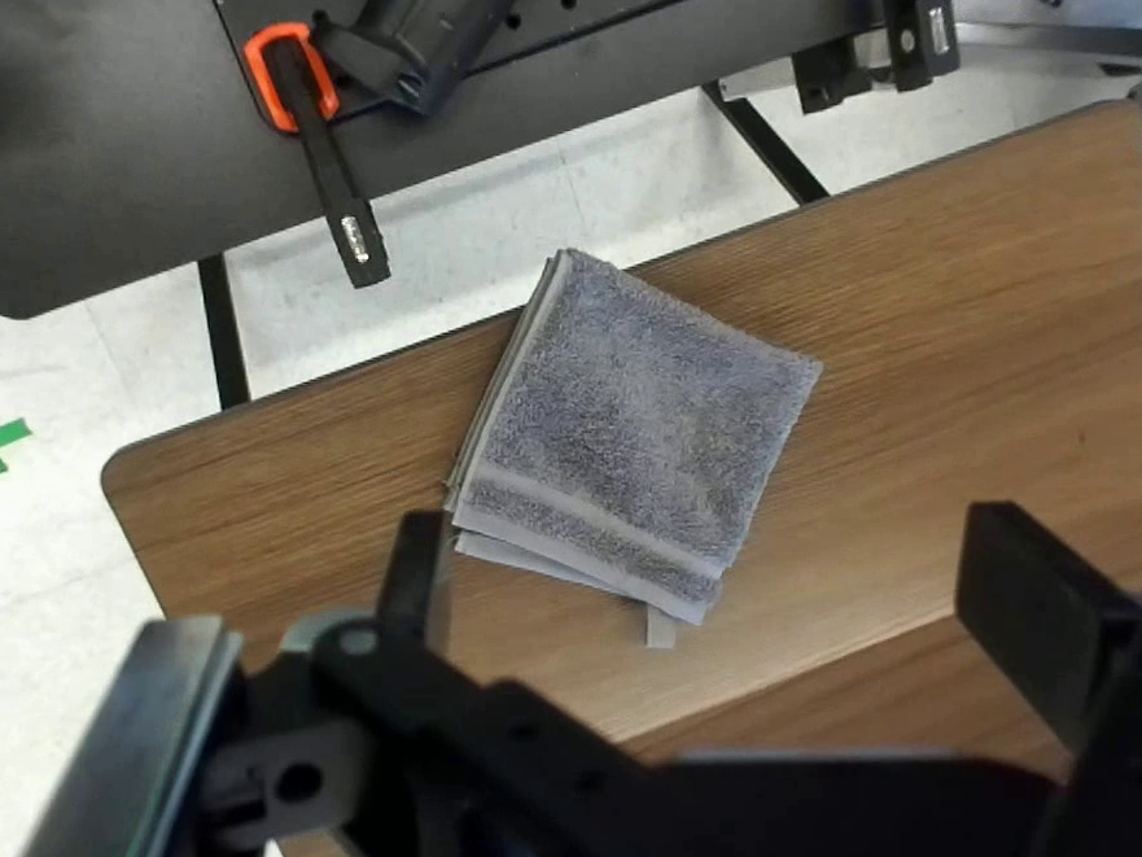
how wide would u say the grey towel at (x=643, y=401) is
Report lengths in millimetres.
The grey towel at (x=643, y=401): about 181 millimetres.
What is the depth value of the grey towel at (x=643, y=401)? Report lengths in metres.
Looks like 0.556 metres.
